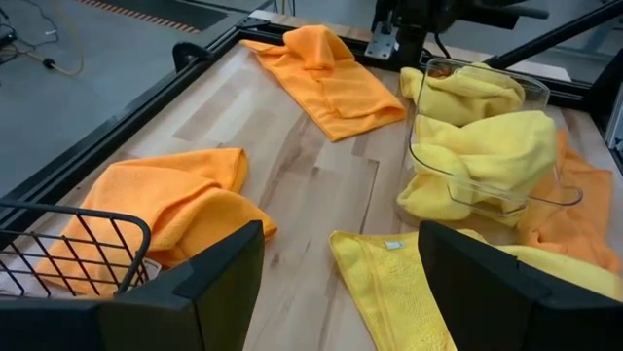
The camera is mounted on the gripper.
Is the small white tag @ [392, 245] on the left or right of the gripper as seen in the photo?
Right
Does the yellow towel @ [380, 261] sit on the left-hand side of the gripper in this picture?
No
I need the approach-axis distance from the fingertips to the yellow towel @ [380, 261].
174 millimeters
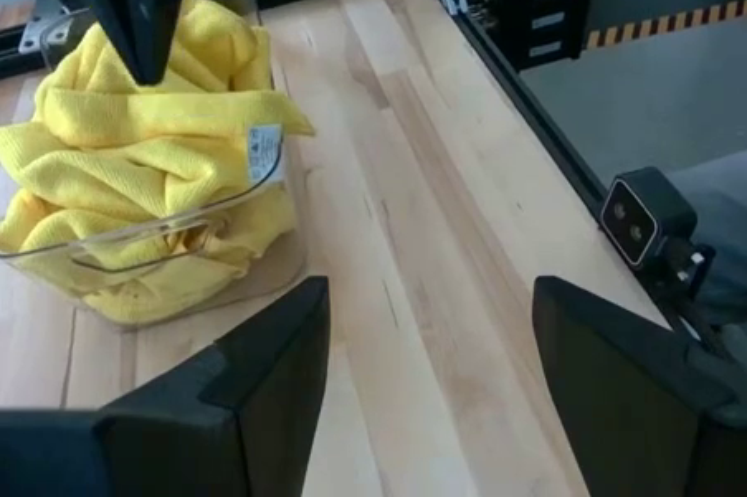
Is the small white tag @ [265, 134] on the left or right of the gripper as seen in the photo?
Left
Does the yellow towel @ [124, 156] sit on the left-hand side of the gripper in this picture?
Yes
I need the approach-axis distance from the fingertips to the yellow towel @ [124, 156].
200 millimeters
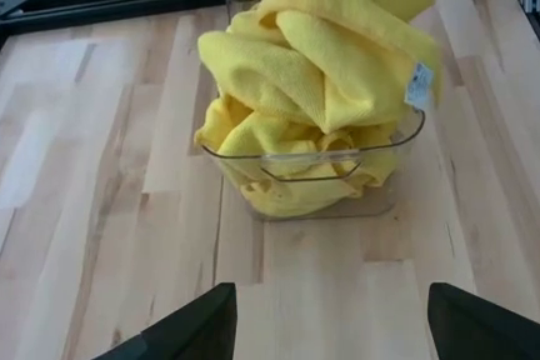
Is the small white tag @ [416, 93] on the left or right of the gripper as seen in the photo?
Right
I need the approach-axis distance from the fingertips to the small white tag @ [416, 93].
207 millimeters
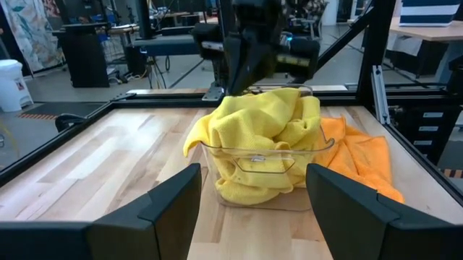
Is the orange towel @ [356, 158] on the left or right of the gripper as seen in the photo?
Right
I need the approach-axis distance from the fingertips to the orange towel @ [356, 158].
255 millimeters
